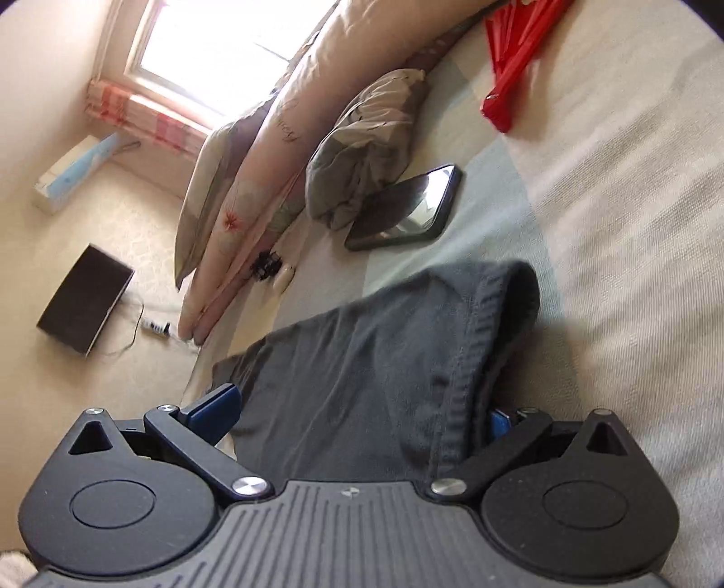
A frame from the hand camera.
Along the camera's viewing axis, the surface at <182, 371> is 200.4 centimetres out.
Measured point to point, the surface at <276, 523> and the surface at <590, 129> are 22.1 centimetres apart.
The distance from the camera to the surface at <276, 523> is 4.8 centimetres.
Judging by eye, the surface at <590, 129> is 13.4 centimetres from the camera.
Of the surface at <397, 266> and the surface at <147, 254>, the camera is closer to the surface at <397, 266>.
The vector from the surface at <147, 254> to the surface at <326, 395> has a length of 240.9 centimetres.
Seen from the camera, the surface at <67, 221> lies at a depth of 175.0 centimetres.
The surface at <397, 266> lies at a distance from the surface at <182, 371> of about 212.1 centimetres.
